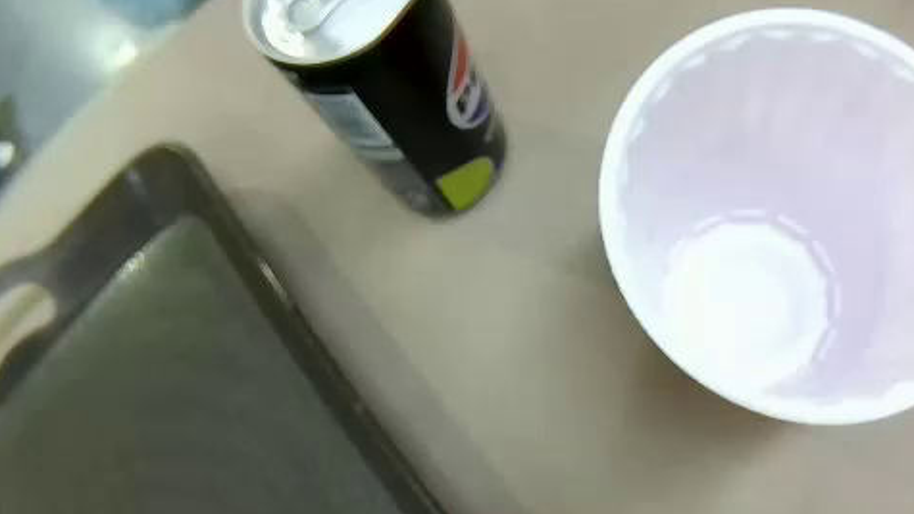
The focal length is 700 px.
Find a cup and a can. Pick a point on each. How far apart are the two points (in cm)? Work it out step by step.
Cup: at (807, 220), depth ≈ 23.1 cm
Can: at (380, 56), depth ≈ 16.2 cm
Gap in the image plane ≈ 14.1 cm
Depth gap = 23.1 - 16.2 = 6.9 cm
Distance = sqrt(gap in the image plane^2 + depth gap^2) = sqrt(14.1^2 + 6.9^2) = 15.7 cm
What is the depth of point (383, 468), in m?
0.240
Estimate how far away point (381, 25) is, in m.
0.157
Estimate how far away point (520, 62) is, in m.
0.273
